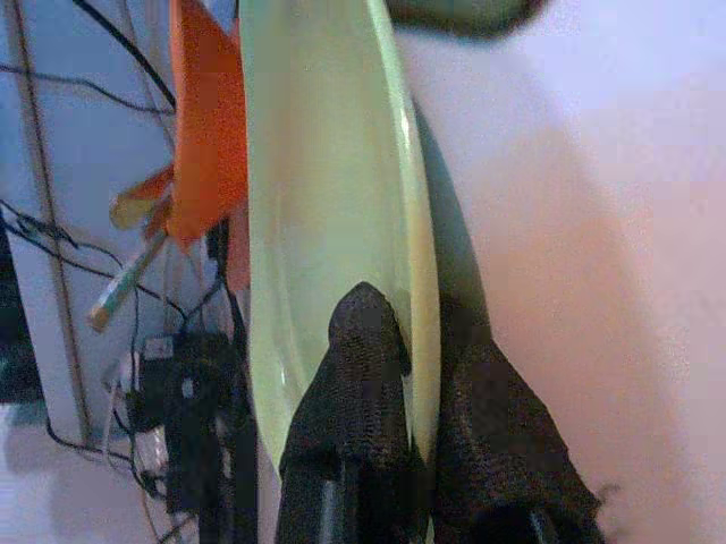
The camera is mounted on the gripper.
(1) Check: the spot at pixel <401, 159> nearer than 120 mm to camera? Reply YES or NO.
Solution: YES.
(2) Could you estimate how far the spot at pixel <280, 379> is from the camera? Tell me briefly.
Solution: About 225 mm from the camera.
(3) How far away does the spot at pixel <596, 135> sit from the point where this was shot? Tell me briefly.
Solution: 69 mm from the camera.
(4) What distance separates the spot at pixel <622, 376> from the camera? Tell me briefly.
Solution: Looks like 65 mm.
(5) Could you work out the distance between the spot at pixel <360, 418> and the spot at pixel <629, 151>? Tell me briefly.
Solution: roughly 53 mm
